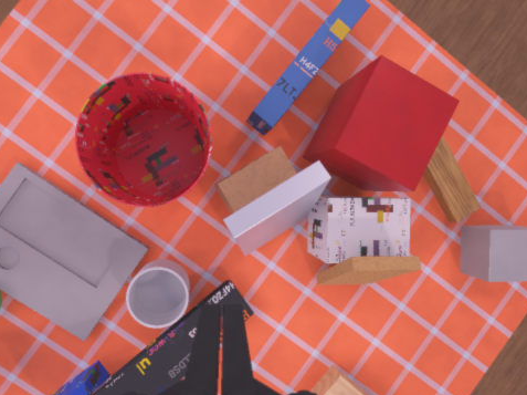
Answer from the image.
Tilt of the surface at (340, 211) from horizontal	0 deg
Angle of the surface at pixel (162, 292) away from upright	90 deg
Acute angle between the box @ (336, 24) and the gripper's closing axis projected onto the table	52 deg
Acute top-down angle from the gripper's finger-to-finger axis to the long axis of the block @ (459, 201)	59 deg
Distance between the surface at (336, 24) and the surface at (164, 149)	8.0 inches
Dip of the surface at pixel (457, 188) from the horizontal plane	0 deg
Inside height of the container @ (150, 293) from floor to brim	1.5 inches
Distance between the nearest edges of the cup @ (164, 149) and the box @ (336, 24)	1.8 inches
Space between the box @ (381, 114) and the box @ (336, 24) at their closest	1.2 inches
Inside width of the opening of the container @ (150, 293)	2.1 inches
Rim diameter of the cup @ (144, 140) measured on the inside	3.8 inches
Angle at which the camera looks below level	81 deg
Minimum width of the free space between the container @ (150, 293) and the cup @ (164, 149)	2.4 inches
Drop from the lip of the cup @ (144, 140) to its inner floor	4.1 inches
